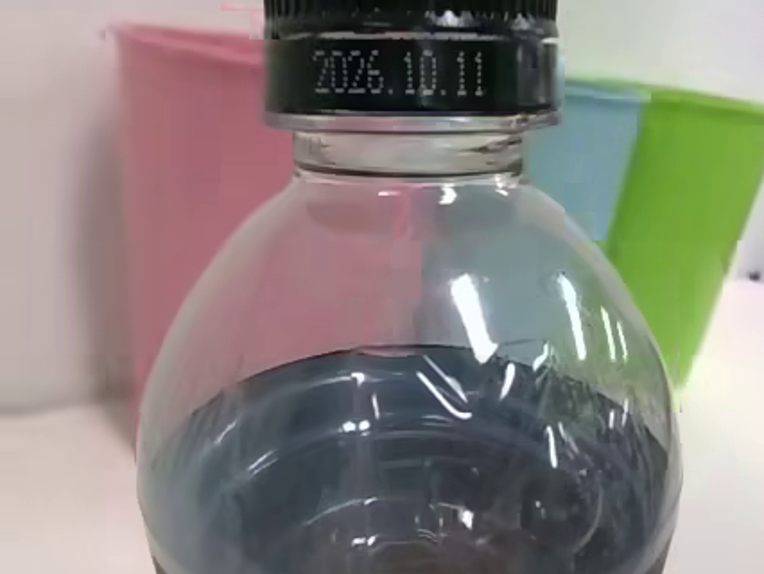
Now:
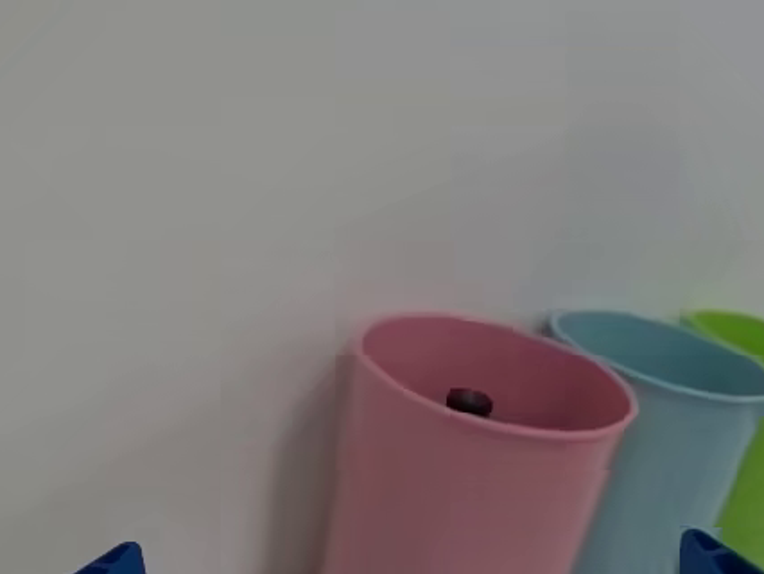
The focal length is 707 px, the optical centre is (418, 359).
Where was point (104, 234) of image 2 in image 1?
out of view
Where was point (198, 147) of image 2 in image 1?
out of view
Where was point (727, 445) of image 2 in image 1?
[599, 168]
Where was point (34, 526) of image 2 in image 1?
out of view
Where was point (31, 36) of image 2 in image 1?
out of view
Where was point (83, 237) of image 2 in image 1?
out of view
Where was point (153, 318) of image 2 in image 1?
out of view
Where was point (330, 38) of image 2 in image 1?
out of view
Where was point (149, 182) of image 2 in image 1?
out of view
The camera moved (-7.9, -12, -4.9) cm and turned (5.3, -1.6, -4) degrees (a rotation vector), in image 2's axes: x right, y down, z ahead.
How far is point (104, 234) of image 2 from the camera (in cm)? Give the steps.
Match in image 1: out of view, so can't triangulate
Depth ≈ 33.9 cm
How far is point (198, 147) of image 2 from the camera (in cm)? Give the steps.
Match in image 1: out of view, so can't triangulate
Depth ≈ 34.6 cm
